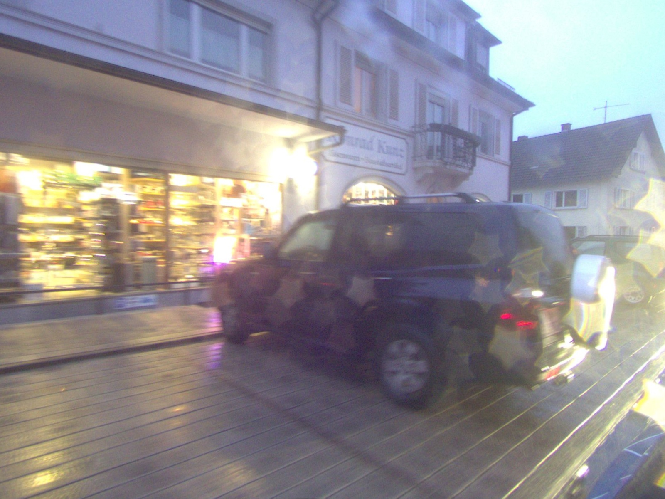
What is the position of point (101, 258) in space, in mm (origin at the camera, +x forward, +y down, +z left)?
(7284, 154, 4215)

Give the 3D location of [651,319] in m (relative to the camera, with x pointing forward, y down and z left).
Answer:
(8.48, 1.31, -6.19)

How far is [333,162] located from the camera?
10659mm

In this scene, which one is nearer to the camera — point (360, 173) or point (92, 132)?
point (92, 132)

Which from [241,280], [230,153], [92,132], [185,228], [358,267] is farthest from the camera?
[185,228]

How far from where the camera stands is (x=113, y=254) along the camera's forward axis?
7.95m

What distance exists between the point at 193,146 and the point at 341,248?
4821mm

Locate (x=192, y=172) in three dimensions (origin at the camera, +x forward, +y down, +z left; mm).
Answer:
(7942, -1454, 2764)

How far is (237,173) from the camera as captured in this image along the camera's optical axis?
856 cm

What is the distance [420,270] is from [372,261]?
18.6 inches

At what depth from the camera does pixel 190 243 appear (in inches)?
355

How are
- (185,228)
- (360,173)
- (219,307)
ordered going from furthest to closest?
(360,173)
(185,228)
(219,307)

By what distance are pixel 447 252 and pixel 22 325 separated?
19.4 feet

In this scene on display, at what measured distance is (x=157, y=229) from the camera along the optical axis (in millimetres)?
10966

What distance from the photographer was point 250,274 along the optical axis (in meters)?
5.29

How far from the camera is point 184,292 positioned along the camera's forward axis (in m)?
7.69

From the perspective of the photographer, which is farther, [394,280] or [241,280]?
[241,280]

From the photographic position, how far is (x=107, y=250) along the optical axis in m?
7.41

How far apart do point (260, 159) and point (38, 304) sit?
196 inches

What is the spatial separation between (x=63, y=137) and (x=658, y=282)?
1279cm

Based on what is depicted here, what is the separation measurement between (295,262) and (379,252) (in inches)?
42.1

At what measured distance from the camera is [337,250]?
4.41 metres
